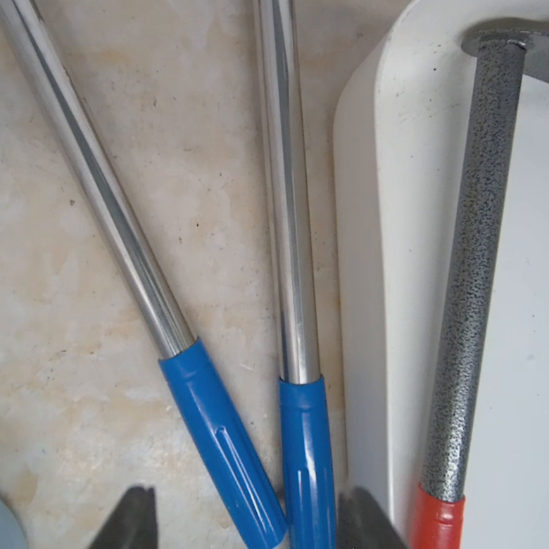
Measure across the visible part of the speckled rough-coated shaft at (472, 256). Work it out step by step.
Physical size ~ 21.4 cm
Endpoints: (438, 498), (504, 36)
Size in the image = sqrt((504 - 438)**2 + (498 - 36)**2) = 467 px
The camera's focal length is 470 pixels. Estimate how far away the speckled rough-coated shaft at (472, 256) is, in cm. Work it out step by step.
Depth = focal length * physical size / size in the image = 470 * 21.4 / 467 = 21.5 cm
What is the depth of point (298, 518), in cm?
25.4
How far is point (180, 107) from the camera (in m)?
0.256
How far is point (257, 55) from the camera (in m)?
0.240
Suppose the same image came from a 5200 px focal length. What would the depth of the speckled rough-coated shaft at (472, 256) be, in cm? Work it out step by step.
Depth = focal length * physical size / size in the image = 5200 * 21.4 / 467 = 238.3 cm
